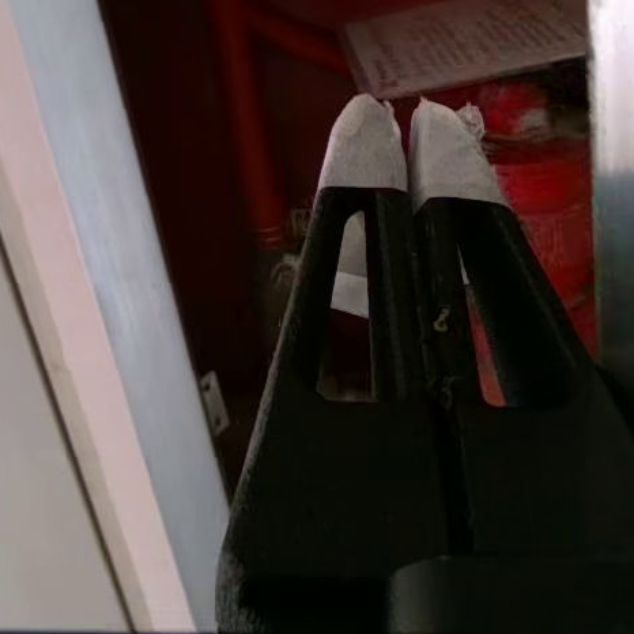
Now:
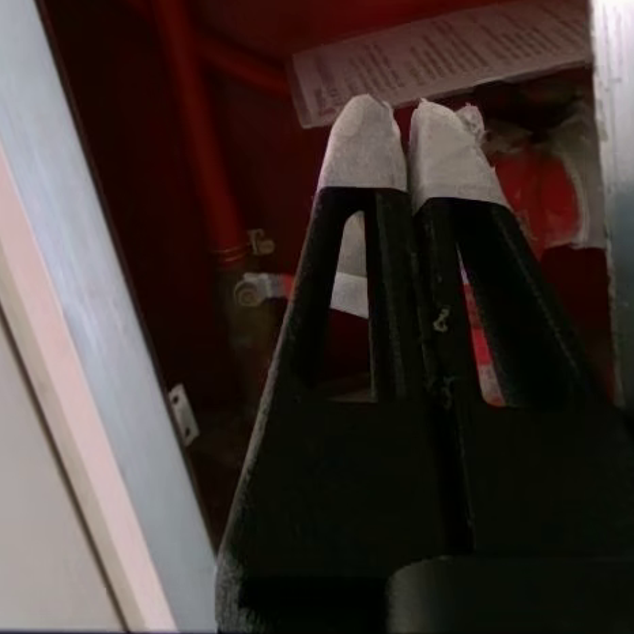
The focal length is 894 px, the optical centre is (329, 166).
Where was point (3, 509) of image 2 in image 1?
[9, 497]
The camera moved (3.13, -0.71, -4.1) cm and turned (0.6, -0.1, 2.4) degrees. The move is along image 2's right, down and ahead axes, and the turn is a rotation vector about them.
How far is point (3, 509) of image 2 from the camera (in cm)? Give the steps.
Same point in image 1: (9, 497)
Lens distortion: small
Without the rotation = (9, 497) rotated by (-0.6, 0.1, -2.4) degrees = (24, 521)
Shift in x = 24 − 3 = 21 px
Pixels from centre = 24 − 329 = -305 px
Depth = (focal length × move right − pixels from centre × move ahead) / shift = (894 × 3.13 − (-305) × (-4.1)) / 21 = (2798.22 − 1250.5) / 21 = 1547.72 / 21 = 73.7 cm
